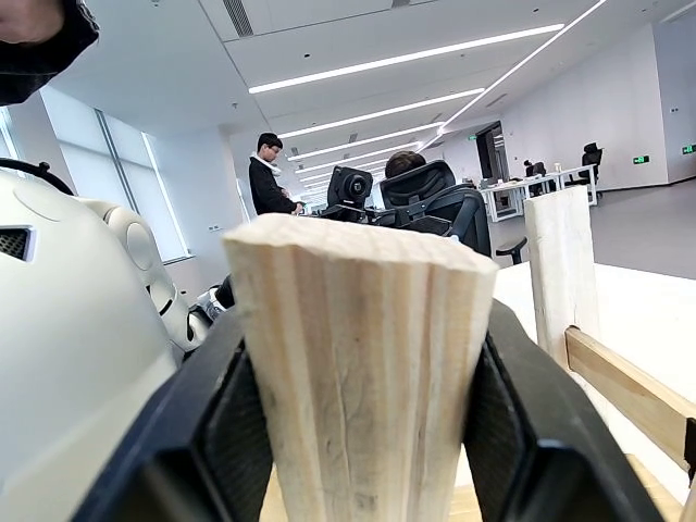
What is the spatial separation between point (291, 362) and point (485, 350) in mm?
36

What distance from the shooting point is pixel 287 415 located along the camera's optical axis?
6.4cm

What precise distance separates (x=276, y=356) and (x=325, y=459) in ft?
0.090

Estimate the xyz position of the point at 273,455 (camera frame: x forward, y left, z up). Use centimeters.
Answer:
(6.5, 1.7, -3.5)

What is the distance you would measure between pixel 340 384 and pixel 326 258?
2.6cm

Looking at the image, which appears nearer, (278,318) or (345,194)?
(278,318)

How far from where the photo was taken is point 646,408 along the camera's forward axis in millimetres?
177

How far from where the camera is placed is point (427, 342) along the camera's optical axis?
2.37 inches

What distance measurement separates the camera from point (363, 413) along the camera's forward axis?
6.7 centimetres

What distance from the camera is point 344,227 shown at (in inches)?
2.54

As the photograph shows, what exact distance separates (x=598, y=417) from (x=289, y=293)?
0.053m

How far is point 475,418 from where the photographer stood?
0.209 feet

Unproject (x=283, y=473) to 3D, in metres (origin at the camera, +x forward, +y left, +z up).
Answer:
(0.069, 0.016, -0.041)

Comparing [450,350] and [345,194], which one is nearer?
[450,350]

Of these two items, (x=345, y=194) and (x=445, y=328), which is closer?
(x=445, y=328)

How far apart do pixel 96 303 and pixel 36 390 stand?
59 millimetres

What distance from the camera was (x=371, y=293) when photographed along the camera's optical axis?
5.5 centimetres

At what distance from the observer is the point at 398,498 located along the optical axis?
0.070 meters

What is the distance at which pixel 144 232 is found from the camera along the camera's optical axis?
0.320 metres

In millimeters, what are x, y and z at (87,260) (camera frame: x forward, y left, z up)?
(210, 173, 10)

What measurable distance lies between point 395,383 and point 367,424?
12 mm
